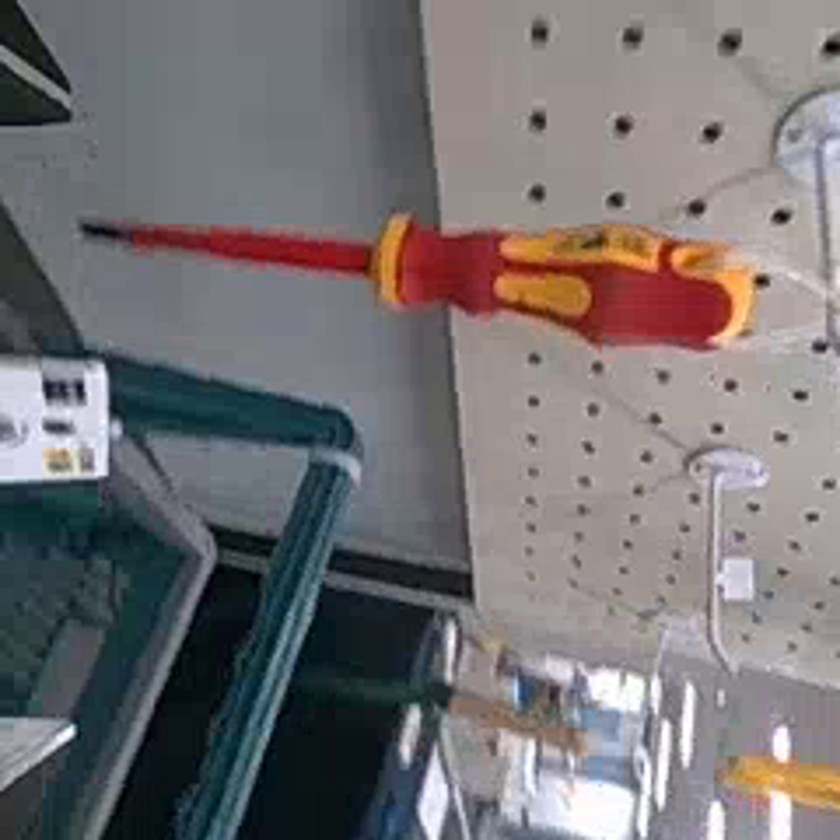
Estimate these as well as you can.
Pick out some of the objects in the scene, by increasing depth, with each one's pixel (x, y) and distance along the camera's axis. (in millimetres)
red yellow screwdriver: [614, 285], 193 mm
white metal hook: [722, 470], 372 mm

